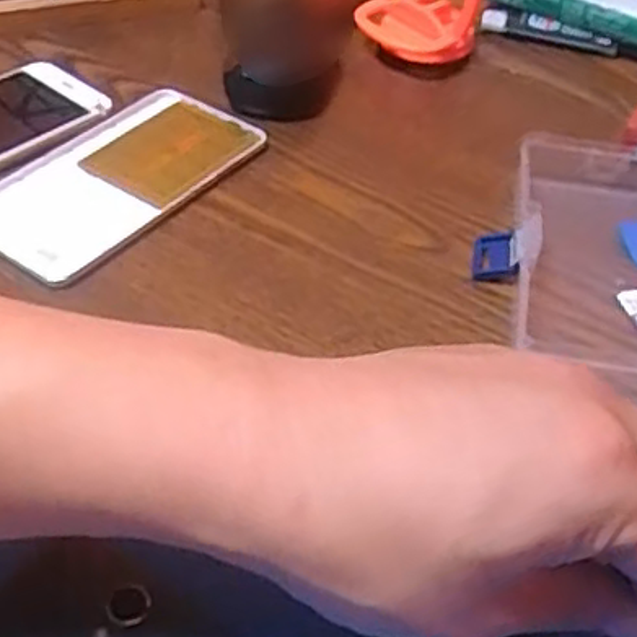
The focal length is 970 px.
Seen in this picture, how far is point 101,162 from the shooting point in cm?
46.0

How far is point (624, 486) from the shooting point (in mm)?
234

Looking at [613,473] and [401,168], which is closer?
[613,473]

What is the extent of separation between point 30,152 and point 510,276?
0.233m

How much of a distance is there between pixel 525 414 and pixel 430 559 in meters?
0.041

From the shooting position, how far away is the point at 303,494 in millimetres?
227

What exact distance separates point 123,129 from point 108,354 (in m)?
0.280

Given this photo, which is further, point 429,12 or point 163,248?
point 429,12

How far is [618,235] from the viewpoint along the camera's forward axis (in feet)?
1.452

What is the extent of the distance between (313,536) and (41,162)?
0.292 metres

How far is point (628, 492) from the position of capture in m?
0.234

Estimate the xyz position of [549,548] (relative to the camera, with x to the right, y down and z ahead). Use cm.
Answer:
(5.4, 5.4, 23.4)

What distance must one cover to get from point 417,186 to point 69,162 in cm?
16.9

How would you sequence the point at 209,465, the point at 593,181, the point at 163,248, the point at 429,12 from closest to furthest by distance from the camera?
the point at 209,465 → the point at 163,248 → the point at 593,181 → the point at 429,12

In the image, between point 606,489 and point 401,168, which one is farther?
point 401,168

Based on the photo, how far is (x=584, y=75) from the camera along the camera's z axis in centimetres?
56.4

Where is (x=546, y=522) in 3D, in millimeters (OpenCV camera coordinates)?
(52, 47, 228)

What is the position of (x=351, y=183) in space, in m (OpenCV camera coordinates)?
(0.016, -0.065, 0.466)

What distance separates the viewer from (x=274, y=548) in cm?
23.1

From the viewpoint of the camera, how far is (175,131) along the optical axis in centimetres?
48.4

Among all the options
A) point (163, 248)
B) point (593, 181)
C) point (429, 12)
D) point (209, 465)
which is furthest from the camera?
point (429, 12)

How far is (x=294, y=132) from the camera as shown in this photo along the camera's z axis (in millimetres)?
497

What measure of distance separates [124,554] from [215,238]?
0.564 ft
